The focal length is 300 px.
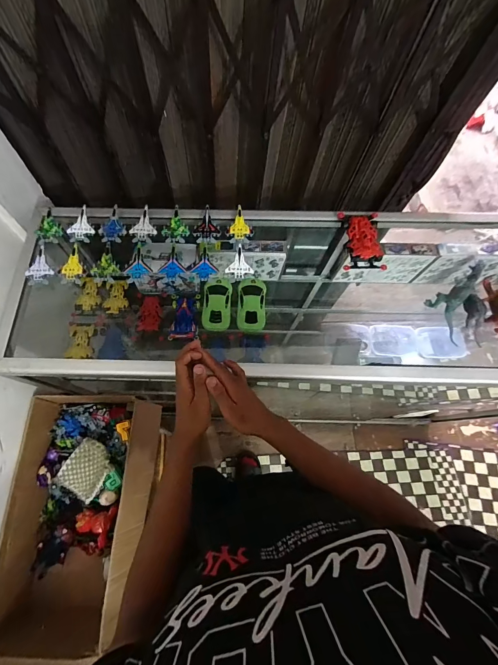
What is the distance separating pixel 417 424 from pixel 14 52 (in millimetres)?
1980

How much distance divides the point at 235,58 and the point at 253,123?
15.2 cm

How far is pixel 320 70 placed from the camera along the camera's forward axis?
2.157 ft

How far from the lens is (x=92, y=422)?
87.3 centimetres

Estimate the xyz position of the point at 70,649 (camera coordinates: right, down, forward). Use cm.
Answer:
(-47.8, 83.6, 76.9)

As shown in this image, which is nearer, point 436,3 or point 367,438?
point 436,3

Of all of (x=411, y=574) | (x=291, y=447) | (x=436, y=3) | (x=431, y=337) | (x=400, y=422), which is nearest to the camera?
(x=411, y=574)

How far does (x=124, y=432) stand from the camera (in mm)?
842

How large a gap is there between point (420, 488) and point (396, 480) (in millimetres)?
117

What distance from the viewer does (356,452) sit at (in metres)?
1.573

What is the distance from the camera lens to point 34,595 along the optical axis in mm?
737

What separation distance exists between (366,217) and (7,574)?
3.844 ft

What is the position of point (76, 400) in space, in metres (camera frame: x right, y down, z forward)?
(-0.479, 0.187, 0.796)

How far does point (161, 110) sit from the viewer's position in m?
0.682

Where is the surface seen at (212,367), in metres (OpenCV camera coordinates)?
(-0.068, 0.060, 0.520)

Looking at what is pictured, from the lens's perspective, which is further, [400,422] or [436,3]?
[400,422]

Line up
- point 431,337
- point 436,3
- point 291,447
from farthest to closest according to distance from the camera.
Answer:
point 431,337 > point 436,3 > point 291,447

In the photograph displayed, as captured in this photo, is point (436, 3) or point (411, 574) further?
point (436, 3)

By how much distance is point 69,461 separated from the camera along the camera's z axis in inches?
31.54

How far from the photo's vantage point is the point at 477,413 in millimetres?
1336

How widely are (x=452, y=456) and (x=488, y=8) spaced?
170.7 cm

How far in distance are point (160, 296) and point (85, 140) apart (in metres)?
0.469

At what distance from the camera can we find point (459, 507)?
5.065 feet
